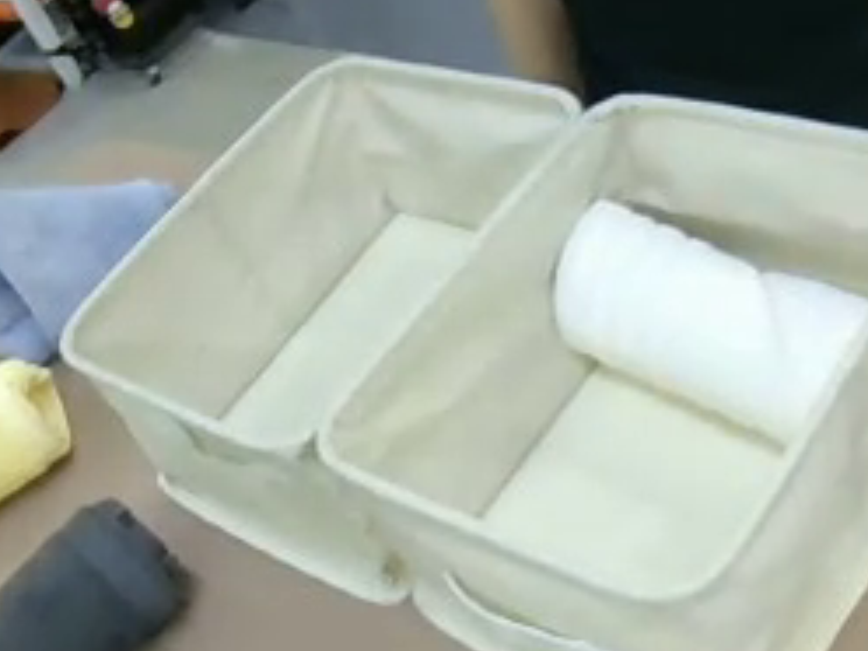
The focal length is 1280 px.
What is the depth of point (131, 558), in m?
0.718
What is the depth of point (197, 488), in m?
0.756
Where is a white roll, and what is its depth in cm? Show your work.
Pixel: (743, 341)
Endpoints: (668, 394), (727, 255)
Apparent size = √((727 - 668)² + (394 - 255)²) = 151 px
True size ≈ 8.1 cm
Distance = focal length × true size / apparent size = 1280 × 8.1 / 151 = 68.7 cm
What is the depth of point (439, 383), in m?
0.654
